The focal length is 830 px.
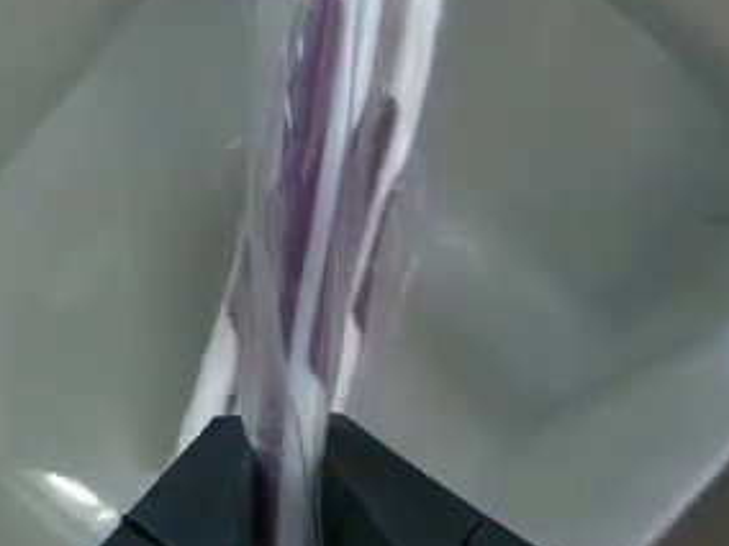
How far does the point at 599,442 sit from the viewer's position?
17.5 cm

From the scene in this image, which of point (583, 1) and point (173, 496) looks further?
point (583, 1)

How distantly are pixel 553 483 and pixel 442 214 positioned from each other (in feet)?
0.20

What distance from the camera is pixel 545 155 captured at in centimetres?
18.9

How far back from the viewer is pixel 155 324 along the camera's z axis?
0.18 metres

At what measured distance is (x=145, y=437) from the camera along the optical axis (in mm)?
176

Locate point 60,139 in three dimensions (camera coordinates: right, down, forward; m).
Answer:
(-0.065, -0.029, 0.173)

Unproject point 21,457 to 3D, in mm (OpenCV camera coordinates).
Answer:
(-75, 40, 172)

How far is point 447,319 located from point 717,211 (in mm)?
60

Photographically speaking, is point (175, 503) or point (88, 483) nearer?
point (175, 503)

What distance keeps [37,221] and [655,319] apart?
133 millimetres

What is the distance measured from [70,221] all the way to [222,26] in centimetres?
5.2

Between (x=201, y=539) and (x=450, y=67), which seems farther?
(x=450, y=67)

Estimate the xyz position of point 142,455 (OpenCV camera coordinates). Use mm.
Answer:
(-49, 40, 176)

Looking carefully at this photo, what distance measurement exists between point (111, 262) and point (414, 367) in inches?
2.74

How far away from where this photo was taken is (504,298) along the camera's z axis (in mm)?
188

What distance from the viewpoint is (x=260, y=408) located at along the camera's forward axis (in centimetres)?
9.7

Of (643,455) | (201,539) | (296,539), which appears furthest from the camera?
(643,455)

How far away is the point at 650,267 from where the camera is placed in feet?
0.62

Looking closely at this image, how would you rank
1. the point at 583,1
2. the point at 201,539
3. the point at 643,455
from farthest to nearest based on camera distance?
the point at 583,1, the point at 643,455, the point at 201,539

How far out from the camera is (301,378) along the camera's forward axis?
94 millimetres

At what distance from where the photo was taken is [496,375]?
7.40 inches

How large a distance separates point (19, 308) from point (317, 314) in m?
0.11
